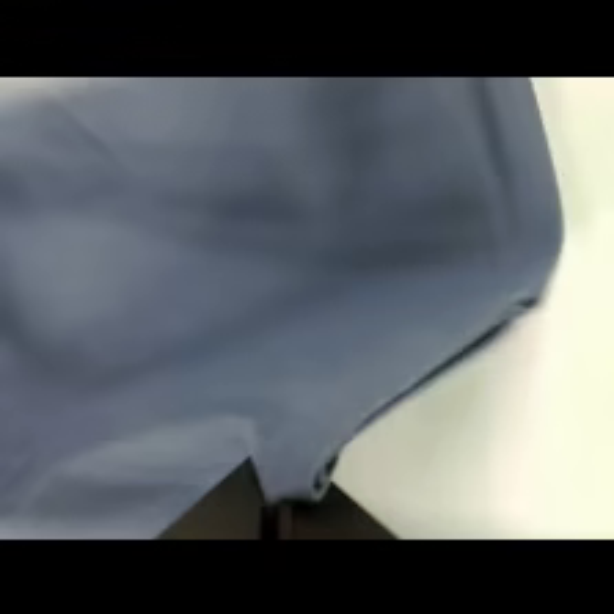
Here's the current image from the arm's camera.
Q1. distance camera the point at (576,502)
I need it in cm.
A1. 31

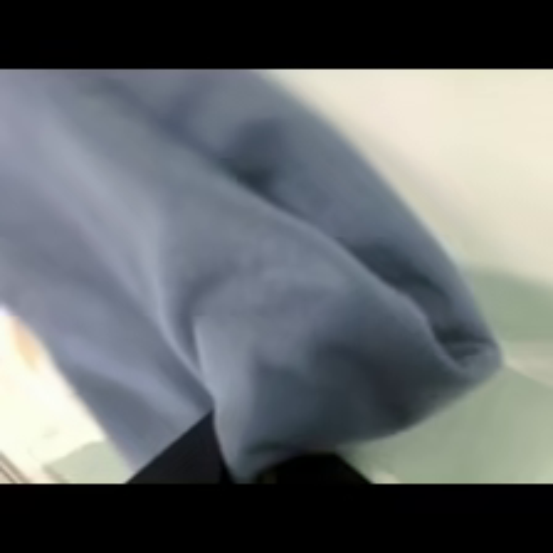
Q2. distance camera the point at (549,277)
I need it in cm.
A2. 12

